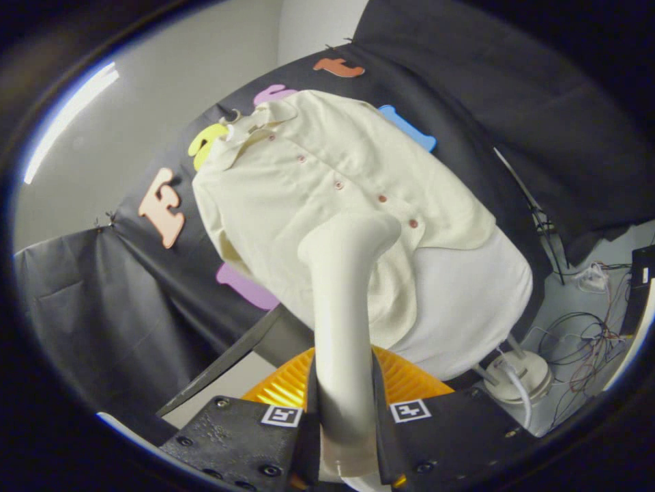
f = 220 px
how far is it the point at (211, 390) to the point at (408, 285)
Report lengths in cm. Around 36.4cm.
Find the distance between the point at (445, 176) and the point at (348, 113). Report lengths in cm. Around 25.5cm.
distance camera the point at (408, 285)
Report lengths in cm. Around 34.1cm.
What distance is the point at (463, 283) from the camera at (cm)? Around 32.0cm.
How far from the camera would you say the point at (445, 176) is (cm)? Around 34.4cm.
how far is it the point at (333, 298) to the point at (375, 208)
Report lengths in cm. Around 26.7cm.
